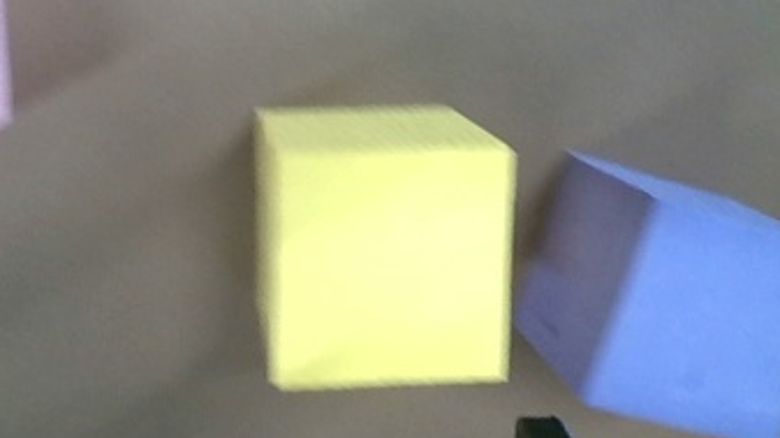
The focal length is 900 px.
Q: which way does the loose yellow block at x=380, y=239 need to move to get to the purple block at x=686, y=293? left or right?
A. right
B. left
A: A.
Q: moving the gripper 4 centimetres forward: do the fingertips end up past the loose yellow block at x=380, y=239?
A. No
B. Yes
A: A.
